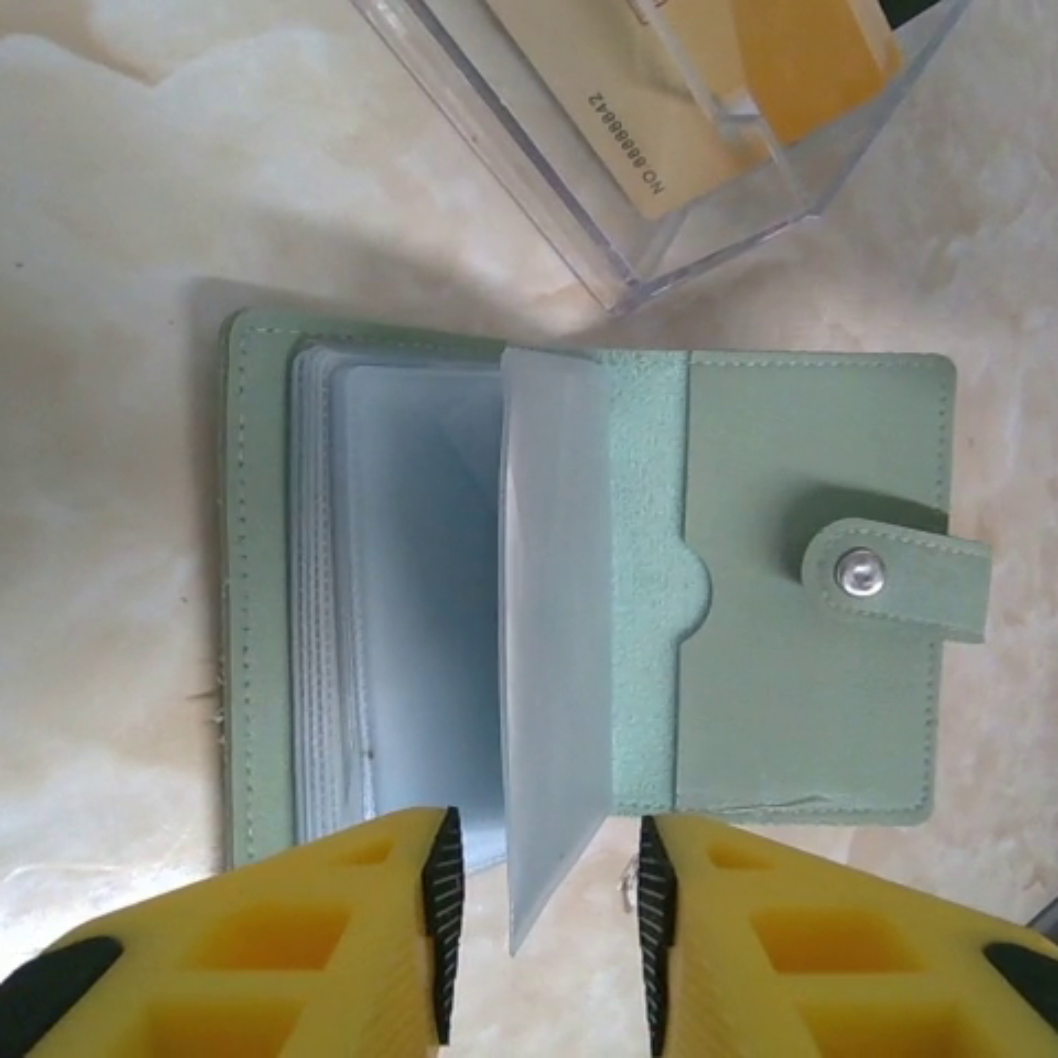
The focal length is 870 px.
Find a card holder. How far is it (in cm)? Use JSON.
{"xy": [538, 596], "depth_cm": 14.9}
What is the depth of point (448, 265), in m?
0.168
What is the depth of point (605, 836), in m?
0.204
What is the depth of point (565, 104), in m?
0.176
